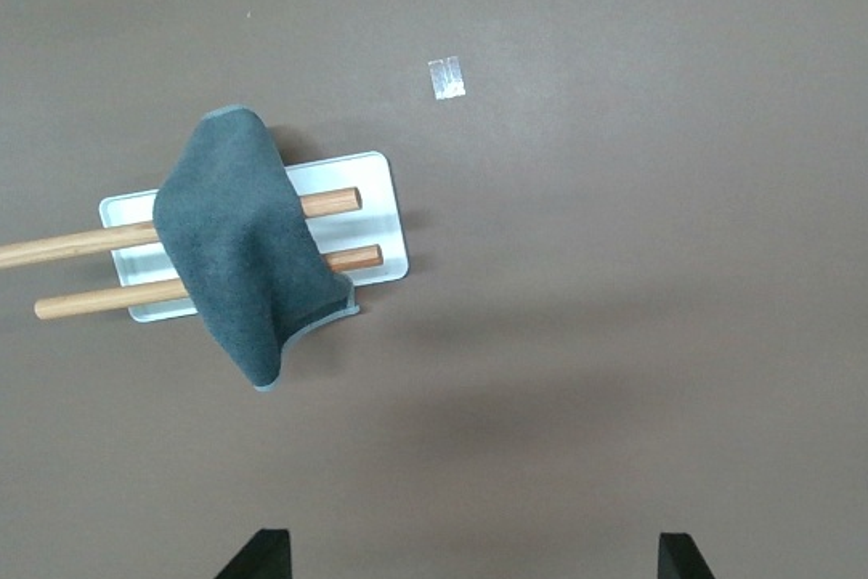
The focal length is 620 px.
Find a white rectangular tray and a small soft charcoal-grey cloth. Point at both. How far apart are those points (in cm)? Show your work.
White rectangular tray: at (374, 225), depth: about 51.6 cm
Small soft charcoal-grey cloth: at (231, 228), depth: about 37.5 cm
Gap in the image plane: about 5.9 cm
Depth gap = 51.6 - 37.5 = 14.1 cm
Straight-line distance = sqrt(gap in the image plane^2 + depth gap^2) = sqrt(5.9^2 + 14.1^2) = 15.3 cm
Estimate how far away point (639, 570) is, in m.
0.585
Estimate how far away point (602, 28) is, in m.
0.492
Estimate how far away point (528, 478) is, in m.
0.565
